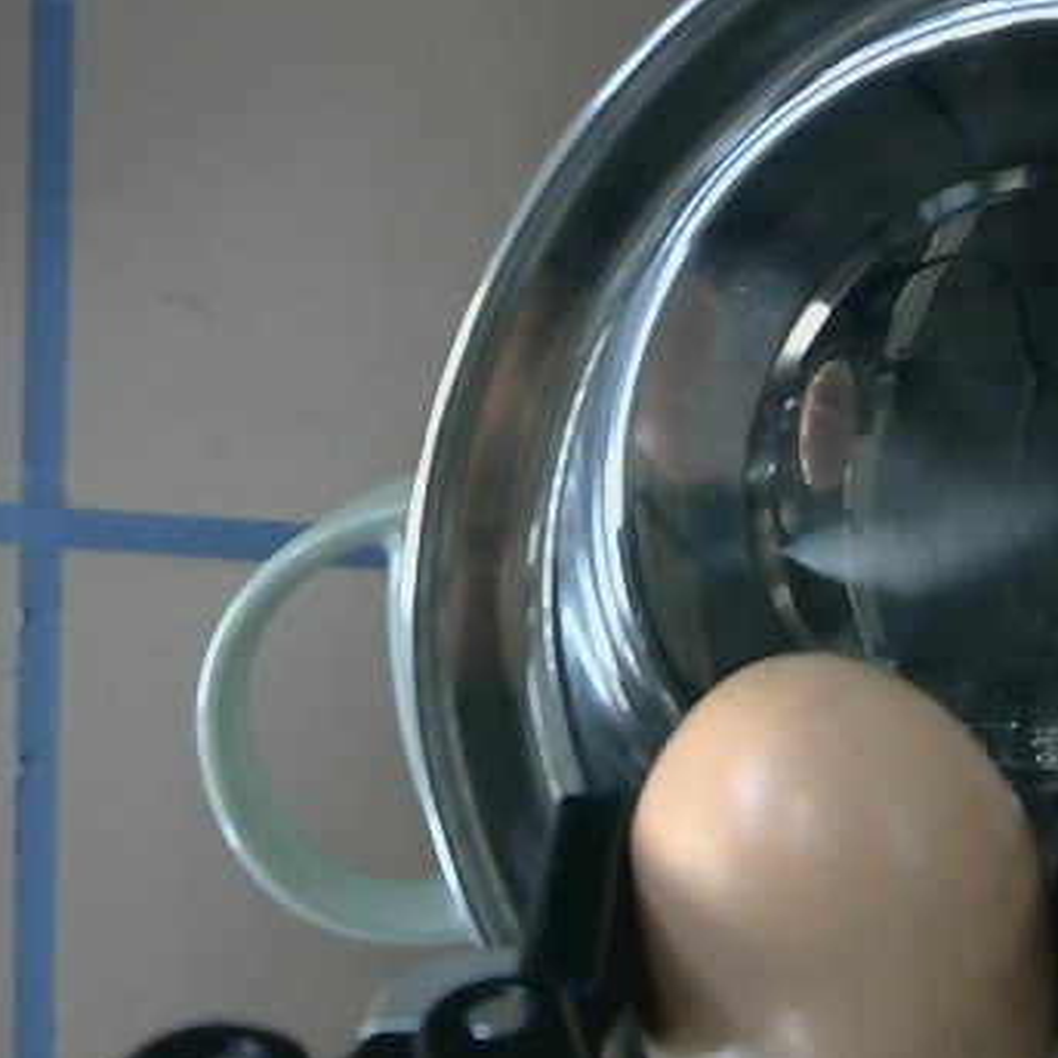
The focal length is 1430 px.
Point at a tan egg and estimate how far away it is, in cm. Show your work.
Location: (834, 852)
Opposite edges: (633, 877), (1044, 877)
Apparent size = 1044 - 633 = 411 px
Physical size: about 4.3 cm
Depth = focal length * physical size / apparent size = 1430 * 4.3 / 411 = 15.0 cm
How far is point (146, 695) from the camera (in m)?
0.35
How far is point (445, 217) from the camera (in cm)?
32.9
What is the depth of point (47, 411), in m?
0.34
